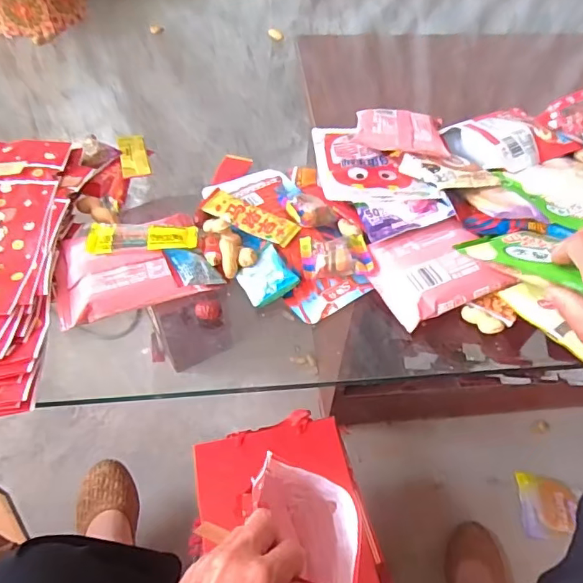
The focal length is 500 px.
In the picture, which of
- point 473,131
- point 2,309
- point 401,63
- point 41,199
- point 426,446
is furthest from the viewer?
point 401,63

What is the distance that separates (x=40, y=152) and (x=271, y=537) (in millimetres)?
431

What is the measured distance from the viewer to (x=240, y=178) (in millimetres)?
565

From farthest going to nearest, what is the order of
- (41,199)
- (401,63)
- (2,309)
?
1. (401,63)
2. (41,199)
3. (2,309)

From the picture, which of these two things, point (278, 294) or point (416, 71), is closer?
point (278, 294)

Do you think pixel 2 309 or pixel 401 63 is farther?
pixel 401 63

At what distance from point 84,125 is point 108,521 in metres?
0.75

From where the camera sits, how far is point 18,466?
0.83m

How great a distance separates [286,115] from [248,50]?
0.17 m

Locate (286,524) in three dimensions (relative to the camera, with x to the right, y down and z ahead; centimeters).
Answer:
(-0.5, 25.8, 55.3)

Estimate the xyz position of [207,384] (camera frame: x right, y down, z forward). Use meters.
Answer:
(-0.160, 0.177, 0.951)

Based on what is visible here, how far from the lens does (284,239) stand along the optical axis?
1.610 ft

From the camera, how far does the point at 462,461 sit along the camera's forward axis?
34.44 inches

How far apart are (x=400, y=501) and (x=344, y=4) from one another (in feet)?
2.88

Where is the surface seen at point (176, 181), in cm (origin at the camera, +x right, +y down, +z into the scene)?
(-25.1, -24.0, 108.6)

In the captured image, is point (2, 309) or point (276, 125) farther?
point (276, 125)

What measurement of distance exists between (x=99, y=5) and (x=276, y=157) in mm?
463

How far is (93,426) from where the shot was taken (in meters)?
0.86

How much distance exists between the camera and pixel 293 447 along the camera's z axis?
25.15 inches

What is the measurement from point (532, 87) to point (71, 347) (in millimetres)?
1079

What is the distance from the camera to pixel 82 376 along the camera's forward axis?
0.92 meters

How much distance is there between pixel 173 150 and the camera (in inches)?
41.46

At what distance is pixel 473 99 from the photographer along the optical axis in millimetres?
1101
